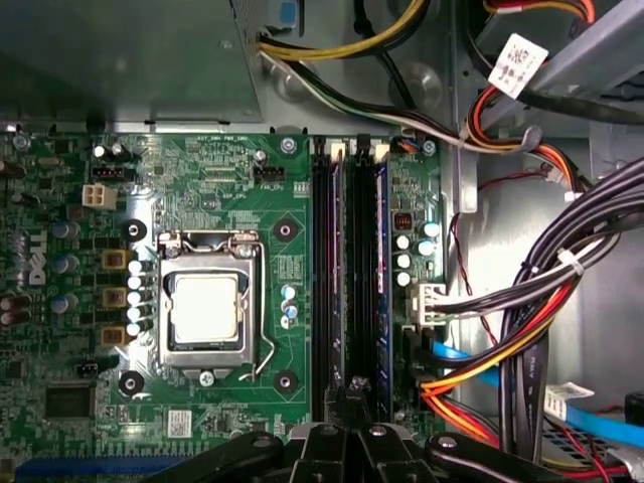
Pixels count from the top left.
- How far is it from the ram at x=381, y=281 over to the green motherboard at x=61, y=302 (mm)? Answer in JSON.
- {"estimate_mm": 150}
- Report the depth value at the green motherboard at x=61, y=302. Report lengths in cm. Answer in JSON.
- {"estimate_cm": 18.5}
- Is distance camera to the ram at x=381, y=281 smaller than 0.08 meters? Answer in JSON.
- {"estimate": false}
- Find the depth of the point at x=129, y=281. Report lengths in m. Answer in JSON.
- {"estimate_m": 0.188}
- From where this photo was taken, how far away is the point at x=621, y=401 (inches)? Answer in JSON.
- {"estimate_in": 8.8}
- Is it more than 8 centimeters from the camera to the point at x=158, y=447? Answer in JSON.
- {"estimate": true}
